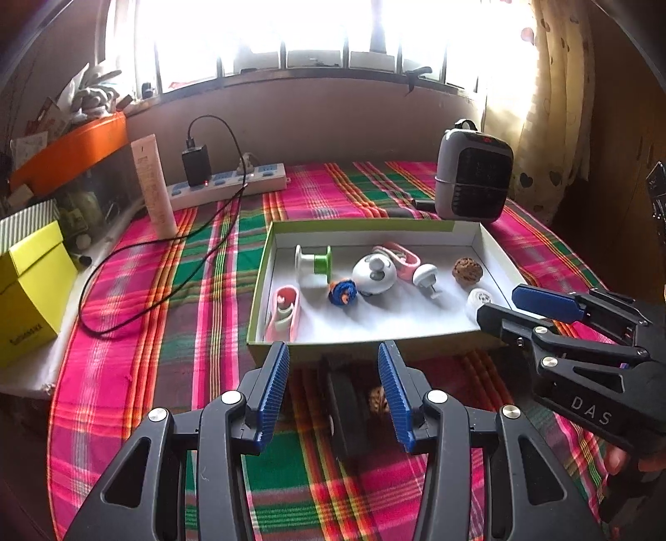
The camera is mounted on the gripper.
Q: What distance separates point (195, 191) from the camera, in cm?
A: Roughly 36.6 cm
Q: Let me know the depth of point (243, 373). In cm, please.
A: Roughly 17.1 cm
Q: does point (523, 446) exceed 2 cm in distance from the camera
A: Yes
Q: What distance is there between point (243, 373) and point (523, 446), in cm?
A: Roughly 17.4 cm
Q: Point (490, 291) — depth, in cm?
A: Roughly 23.2 cm
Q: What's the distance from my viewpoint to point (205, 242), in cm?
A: Roughly 29.4 cm
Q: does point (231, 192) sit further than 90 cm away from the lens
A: No
